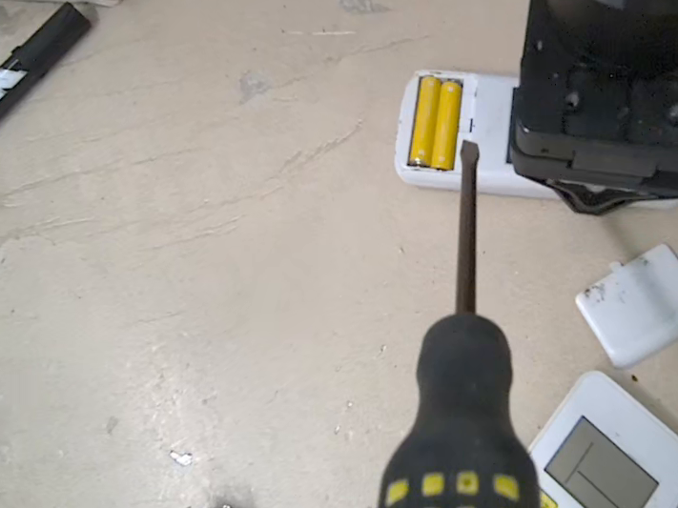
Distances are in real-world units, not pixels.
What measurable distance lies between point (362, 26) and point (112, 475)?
0.23 meters

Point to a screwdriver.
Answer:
(461, 416)

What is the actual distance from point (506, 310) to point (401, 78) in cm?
12.3

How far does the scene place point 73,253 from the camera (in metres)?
0.34

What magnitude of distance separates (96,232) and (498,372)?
272mm

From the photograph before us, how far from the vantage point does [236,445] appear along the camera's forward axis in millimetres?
291

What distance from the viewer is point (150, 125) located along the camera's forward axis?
34.7 cm

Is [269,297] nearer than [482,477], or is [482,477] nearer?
[482,477]

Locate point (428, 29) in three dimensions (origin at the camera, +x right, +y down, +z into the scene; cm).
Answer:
(4.8, -11.0, 32.7)

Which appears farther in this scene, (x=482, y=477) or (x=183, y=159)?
(x=183, y=159)

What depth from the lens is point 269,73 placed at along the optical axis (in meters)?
0.34

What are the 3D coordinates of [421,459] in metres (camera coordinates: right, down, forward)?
(0.012, 0.027, 0.091)

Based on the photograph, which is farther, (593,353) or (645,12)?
(593,353)

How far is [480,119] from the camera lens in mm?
287

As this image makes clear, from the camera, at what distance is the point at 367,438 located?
0.28 metres

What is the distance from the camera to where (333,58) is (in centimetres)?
33.4

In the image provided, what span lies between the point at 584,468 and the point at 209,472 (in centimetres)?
15.4

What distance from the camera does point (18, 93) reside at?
1.188ft
